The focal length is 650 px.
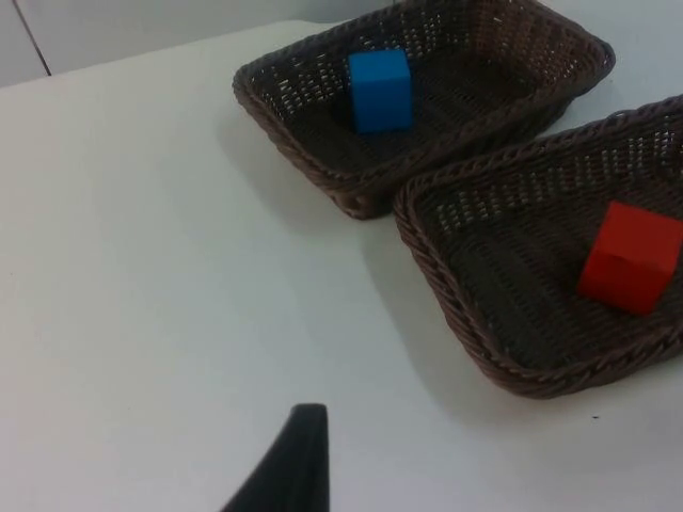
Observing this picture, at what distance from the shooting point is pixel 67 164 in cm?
60.7

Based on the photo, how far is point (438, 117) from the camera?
0.591m

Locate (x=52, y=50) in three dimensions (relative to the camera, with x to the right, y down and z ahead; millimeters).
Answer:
(-301, -225, 681)

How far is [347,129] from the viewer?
0.588 m

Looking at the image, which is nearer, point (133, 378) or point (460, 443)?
point (460, 443)

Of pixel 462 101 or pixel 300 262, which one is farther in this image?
pixel 462 101

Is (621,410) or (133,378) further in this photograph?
(133,378)

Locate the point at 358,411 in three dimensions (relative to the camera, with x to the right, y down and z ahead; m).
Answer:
(0.009, 0.094, 0.430)

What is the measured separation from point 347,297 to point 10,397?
24.4 cm

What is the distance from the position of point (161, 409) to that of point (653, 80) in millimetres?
535

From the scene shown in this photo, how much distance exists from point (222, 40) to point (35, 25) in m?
0.186

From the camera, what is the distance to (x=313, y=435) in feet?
0.397

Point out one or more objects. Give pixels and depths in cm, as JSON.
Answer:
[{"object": "blue cube", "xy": [381, 90], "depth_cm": 54.8}]

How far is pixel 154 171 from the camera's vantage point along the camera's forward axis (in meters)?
0.594

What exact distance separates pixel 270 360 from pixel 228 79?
34.6cm

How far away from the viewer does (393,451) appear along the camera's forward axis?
411 mm

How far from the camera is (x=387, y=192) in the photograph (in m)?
0.496

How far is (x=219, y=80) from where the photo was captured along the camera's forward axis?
0.678m
